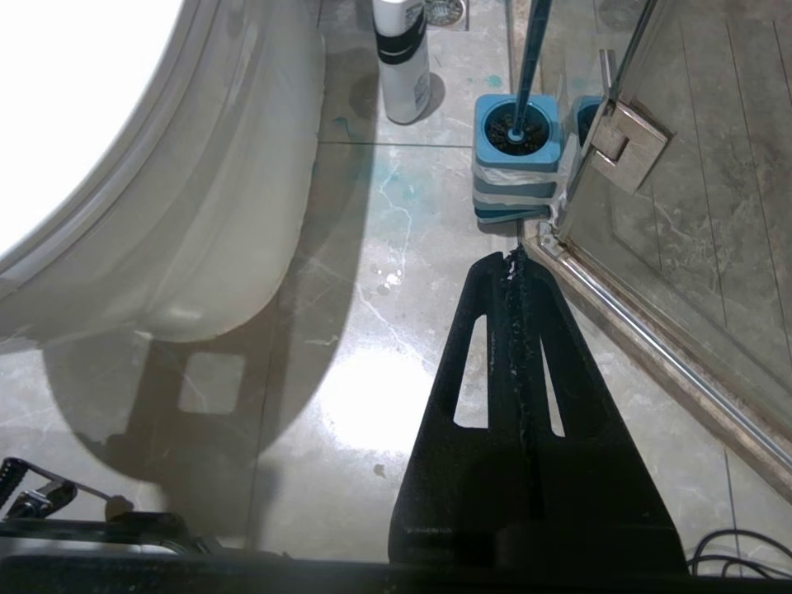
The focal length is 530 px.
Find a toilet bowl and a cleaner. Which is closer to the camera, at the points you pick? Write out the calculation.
Toilet bowl: at (121, 112), depth ≈ 24.6 cm
Cleaner: at (400, 25), depth ≈ 64.6 cm
Comparison: 24.6 < 64.6
Closer: toilet bowl
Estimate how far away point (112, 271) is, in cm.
29.7
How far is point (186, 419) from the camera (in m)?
0.673
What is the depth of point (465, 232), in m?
0.764
